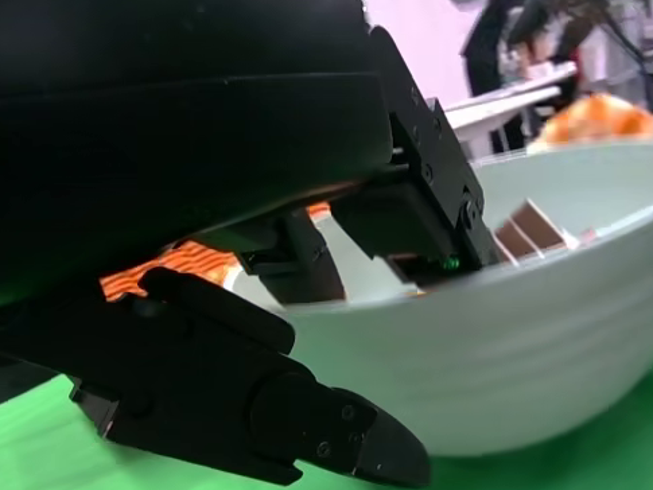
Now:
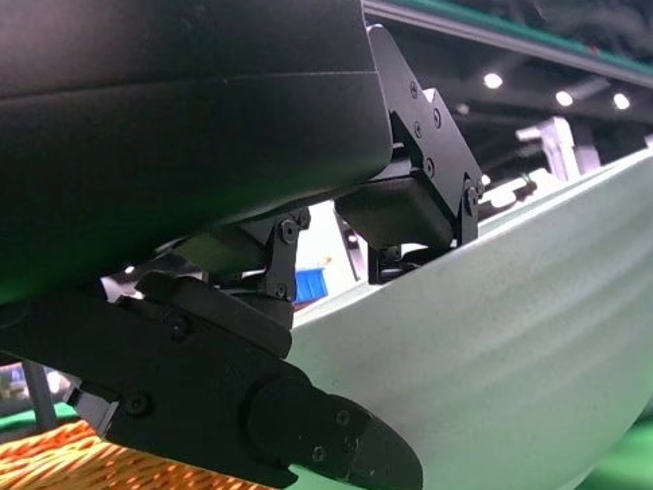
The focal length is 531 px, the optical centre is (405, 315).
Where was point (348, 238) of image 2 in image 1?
hidden
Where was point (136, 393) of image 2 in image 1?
on the gripper
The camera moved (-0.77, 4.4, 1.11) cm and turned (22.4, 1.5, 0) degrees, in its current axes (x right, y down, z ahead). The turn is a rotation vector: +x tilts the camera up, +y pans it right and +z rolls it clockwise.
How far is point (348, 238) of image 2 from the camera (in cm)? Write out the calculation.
In image 1: hidden, so can't triangulate
Estimated depth ≈ 148.4 cm
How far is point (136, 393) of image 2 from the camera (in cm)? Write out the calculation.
In image 1: it moves with the camera, so can't triangulate
Estimated depth ≈ 9.1 cm
